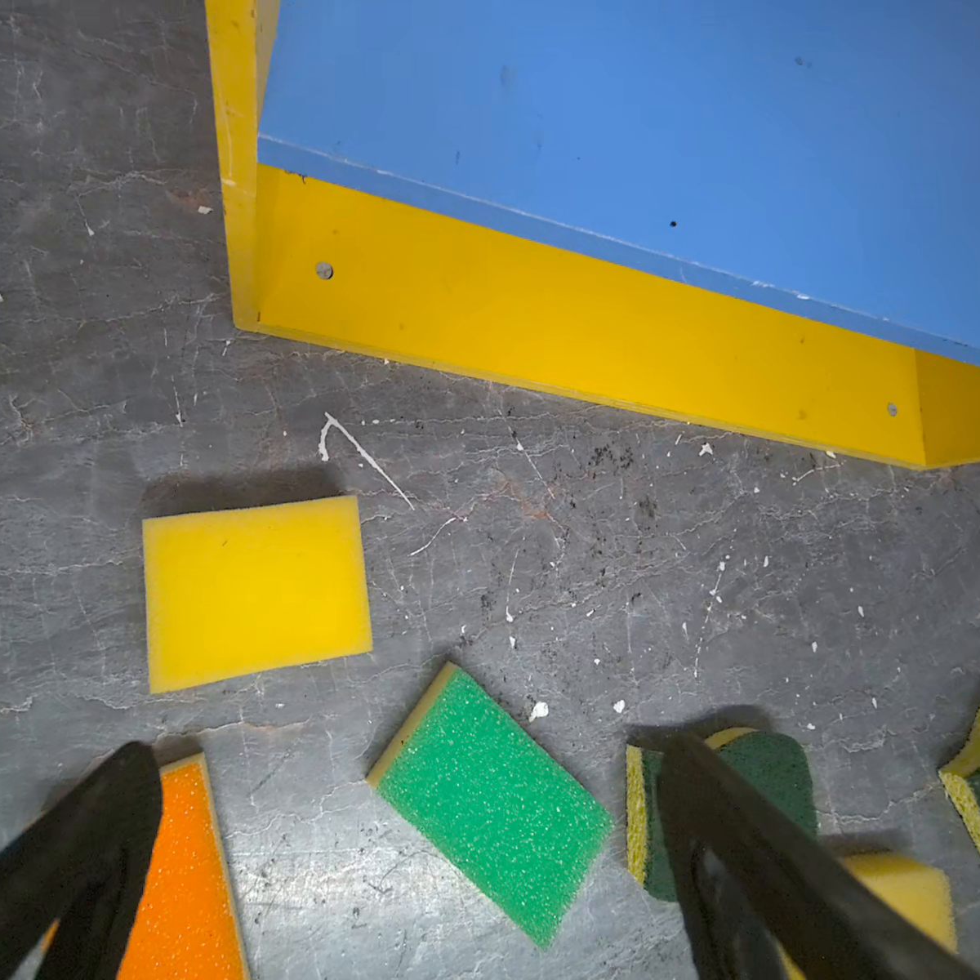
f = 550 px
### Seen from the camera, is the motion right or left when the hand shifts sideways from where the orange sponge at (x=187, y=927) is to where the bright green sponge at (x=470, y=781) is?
Right

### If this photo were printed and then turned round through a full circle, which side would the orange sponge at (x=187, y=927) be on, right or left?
Left

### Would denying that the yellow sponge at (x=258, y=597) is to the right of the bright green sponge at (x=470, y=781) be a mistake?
No

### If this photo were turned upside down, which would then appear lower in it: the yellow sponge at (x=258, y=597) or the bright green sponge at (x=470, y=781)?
The yellow sponge

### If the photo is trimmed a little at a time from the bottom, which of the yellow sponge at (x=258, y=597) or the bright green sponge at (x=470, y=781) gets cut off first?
The bright green sponge

